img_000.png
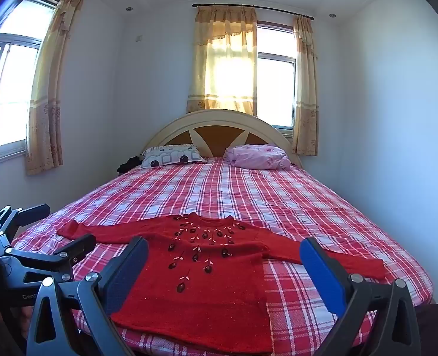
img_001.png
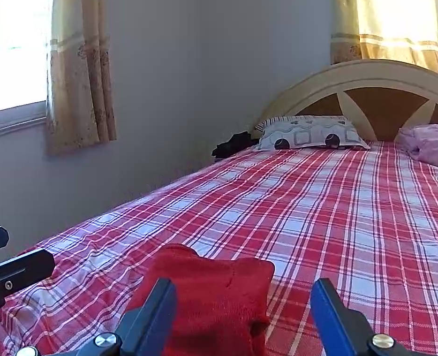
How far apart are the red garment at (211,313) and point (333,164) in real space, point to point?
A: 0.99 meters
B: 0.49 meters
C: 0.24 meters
A

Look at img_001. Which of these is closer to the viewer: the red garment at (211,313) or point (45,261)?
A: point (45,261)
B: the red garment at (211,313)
A

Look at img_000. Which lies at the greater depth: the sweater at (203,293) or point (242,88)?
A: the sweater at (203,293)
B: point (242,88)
B

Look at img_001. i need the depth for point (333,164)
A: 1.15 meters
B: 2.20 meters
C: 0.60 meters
A

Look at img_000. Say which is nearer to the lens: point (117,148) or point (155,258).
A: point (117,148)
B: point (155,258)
B

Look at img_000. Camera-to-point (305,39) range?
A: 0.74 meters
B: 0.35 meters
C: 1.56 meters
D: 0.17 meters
C

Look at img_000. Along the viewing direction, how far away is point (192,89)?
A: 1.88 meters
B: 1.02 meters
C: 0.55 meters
A

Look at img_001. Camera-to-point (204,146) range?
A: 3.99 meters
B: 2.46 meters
B

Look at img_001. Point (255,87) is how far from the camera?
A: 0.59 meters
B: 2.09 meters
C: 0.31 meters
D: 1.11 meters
B

